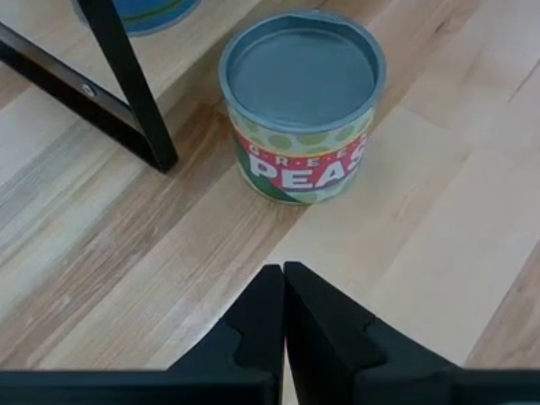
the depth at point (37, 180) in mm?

222 millimeters

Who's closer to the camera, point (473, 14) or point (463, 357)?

Point (463, 357)

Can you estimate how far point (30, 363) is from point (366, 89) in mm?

176 millimeters

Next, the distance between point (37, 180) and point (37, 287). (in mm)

59 millimeters

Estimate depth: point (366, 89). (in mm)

173 millimeters

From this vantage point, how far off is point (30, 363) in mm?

179 millimeters

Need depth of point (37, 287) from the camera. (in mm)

195 millimeters

